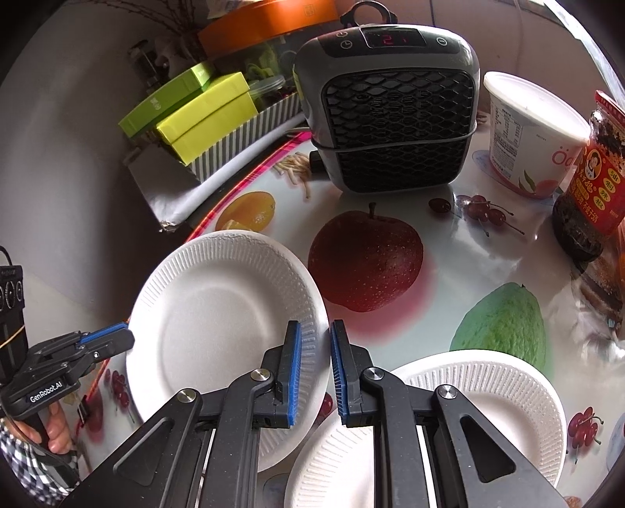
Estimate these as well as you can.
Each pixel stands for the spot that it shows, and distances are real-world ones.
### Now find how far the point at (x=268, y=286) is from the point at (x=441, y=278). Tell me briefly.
Somewhere around 114 mm.

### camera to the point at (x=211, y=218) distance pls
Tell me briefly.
About 243 mm.

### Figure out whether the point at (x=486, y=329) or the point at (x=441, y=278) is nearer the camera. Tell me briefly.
The point at (x=486, y=329).

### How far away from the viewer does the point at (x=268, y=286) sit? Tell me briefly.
Roughly 148 mm.

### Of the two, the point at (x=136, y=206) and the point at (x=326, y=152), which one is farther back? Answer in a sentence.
My answer is the point at (x=136, y=206).

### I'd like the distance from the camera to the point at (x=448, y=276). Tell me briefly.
Somewhere near 143 mm.

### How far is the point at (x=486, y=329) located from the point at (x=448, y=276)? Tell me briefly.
Estimated: 45 mm.

